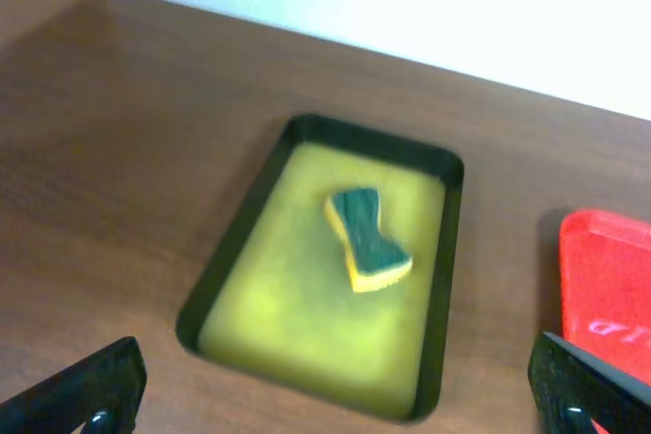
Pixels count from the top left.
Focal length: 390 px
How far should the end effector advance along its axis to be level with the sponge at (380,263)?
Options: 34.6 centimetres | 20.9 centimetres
20.9 centimetres
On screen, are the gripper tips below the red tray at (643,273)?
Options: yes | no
yes
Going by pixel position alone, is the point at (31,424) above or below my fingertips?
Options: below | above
below
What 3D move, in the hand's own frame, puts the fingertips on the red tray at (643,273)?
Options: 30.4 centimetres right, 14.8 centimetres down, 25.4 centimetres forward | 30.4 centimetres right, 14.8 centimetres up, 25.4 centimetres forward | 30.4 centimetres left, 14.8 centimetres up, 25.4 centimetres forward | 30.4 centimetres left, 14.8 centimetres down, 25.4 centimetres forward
30.4 centimetres right, 14.8 centimetres down, 25.4 centimetres forward
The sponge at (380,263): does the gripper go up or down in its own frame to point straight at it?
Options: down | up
down
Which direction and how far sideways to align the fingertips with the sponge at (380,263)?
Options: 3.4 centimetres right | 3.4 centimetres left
3.4 centimetres right
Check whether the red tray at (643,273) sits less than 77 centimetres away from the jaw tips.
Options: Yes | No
Yes
